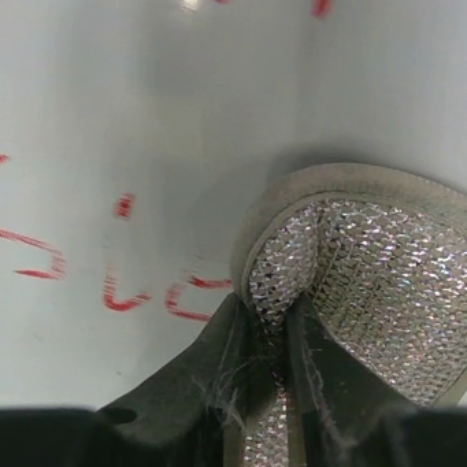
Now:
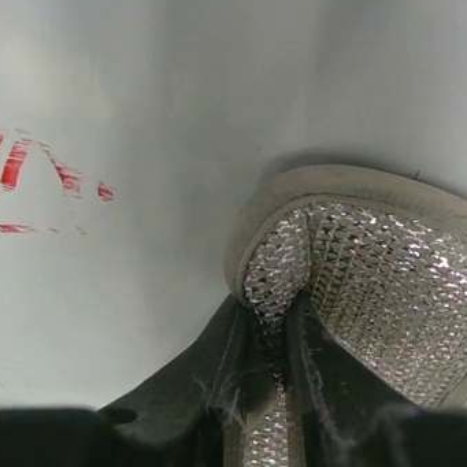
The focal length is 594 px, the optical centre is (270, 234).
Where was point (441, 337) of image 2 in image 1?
moved
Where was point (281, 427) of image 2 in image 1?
moved
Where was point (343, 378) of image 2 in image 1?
on the gripper
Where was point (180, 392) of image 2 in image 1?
on the gripper
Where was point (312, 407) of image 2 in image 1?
on the gripper
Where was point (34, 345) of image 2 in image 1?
out of view
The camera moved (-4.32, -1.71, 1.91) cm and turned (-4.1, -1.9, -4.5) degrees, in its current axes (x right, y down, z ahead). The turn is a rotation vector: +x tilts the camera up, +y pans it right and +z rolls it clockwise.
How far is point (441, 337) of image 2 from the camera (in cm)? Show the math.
In image 1: it moved, so can't triangulate
Estimated depth ≈ 14.7 cm
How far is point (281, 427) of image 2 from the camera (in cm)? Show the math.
In image 1: it moved, so can't triangulate
Estimated depth ≈ 13.8 cm
